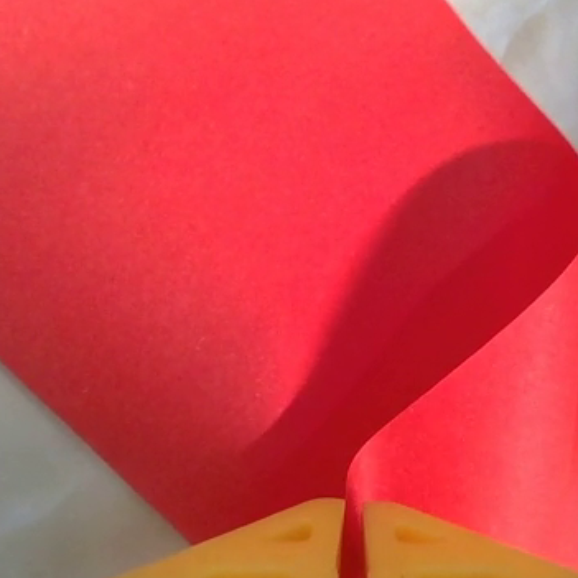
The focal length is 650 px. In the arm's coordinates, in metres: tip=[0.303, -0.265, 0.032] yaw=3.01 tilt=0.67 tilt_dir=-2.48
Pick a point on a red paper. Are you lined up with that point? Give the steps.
Red paper: at (190, 142)
Going straight down, the gripper lands at: (309, 501)
Offset right in the image ~ -0.021 m
Offset up in the image ~ 0.058 m
Image right, in the arm's axes = (cos(yaw), sin(yaw)) = (cos(3.01), sin(3.01)) = (-0.991, 0.131)
Image up, in the arm's axes = (-sin(yaw), cos(yaw)) = (-0.131, -0.991)
Move = offset right * image right + offset up * image up = -0.021 * (-0.991, 0.131) + 0.058 * (-0.131, -0.991) = (0.013, -0.060) m
Goal = tip + move = (0.303, -0.265) + (0.013, -0.060) = (0.316, -0.325) m
Distance to move = sqrt(0.013**2 + (-0.060)**2) = 0.061 m
Lined up (within 0.02 m)? 0.061 >= 0.02, so no
